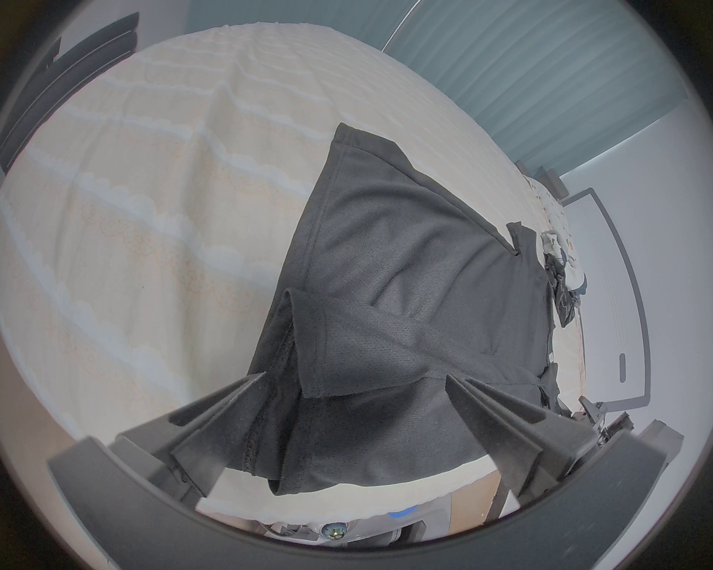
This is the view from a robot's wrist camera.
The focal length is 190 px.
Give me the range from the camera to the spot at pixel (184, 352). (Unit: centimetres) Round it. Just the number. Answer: 8
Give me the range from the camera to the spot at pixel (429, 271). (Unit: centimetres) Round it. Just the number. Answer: 17
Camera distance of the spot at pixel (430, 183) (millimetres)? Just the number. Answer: 210
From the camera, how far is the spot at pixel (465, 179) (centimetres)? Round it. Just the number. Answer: 30
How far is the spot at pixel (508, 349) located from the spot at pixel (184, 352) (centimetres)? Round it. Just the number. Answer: 33
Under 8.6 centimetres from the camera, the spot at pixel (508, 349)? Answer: No.
